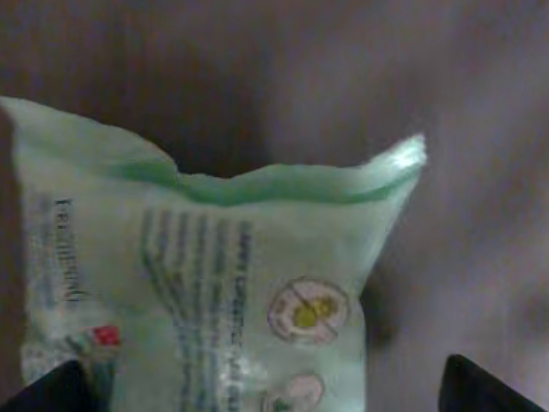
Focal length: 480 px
gripper tip distance to the pale teal packet seen at (210,263): 26 mm.
